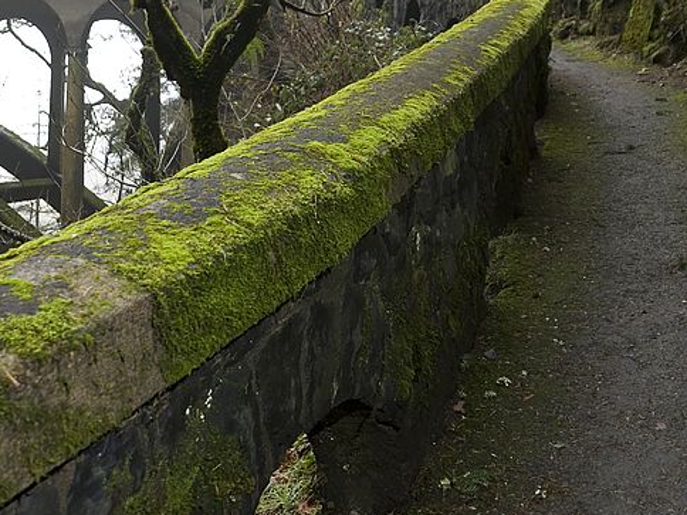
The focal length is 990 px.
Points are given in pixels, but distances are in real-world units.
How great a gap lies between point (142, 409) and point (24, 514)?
37 cm

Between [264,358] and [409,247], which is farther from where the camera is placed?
[409,247]

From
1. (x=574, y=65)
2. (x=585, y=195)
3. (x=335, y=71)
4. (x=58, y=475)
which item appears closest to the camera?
(x=58, y=475)

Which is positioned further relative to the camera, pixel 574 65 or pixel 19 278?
pixel 574 65

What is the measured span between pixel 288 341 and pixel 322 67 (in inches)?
310

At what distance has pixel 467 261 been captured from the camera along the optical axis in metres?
4.86

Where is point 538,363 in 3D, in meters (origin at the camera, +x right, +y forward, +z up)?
(0.97, 4.91, -0.53)

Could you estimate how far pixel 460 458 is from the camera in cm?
417

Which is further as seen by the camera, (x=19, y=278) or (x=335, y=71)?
(x=335, y=71)

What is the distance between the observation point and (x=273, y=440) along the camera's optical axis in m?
2.68

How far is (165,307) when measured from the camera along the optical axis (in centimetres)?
210

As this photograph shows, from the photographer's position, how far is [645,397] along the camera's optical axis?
4.53 meters

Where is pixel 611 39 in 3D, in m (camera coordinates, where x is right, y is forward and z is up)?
(4.04, 14.65, 3.31)

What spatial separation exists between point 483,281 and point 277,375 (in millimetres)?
2669

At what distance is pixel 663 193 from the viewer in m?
7.33

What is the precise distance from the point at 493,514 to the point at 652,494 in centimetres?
62

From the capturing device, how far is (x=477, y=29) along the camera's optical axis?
6.45 meters

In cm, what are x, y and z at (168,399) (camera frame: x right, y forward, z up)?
(-37, 216, -30)

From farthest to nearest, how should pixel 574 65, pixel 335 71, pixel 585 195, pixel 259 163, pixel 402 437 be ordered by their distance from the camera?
pixel 574 65
pixel 335 71
pixel 585 195
pixel 402 437
pixel 259 163

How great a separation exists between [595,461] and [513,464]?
0.34 m

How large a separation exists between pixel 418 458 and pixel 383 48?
7.22 meters

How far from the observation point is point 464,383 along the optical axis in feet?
15.4

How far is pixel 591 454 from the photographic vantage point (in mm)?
4139
